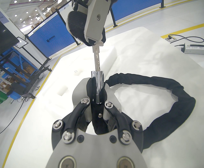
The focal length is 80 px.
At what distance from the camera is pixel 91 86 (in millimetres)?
118

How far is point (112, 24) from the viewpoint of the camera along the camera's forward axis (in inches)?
93.46

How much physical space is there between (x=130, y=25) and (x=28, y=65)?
3.357 metres

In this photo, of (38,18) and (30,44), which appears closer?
(30,44)

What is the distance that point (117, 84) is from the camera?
22.8 centimetres

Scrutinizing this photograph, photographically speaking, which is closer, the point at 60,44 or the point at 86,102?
the point at 86,102

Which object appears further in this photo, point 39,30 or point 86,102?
point 39,30

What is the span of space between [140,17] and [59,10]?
235.4 cm

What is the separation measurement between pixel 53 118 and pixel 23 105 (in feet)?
7.221

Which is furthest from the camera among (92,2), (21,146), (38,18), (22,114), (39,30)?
(38,18)

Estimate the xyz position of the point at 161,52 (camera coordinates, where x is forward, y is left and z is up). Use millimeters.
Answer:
(242, -213, 109)

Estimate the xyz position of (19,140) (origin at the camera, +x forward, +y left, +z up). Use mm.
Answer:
(231, 267, -187)

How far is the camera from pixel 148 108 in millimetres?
157

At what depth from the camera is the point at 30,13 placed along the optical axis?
3.120 meters

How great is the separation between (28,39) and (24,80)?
66.92 inches

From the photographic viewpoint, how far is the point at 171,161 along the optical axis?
9.7 cm

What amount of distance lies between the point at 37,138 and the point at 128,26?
2661 mm

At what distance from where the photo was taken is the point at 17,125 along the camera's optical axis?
1313 millimetres

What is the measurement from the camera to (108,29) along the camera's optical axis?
2448mm

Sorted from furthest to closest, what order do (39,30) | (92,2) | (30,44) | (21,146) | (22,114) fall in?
(30,44), (39,30), (22,114), (21,146), (92,2)

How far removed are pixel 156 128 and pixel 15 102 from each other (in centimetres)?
310.0

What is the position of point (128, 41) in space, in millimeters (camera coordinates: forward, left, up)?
(370, -152, 219)

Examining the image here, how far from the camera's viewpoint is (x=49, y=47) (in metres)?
2.905
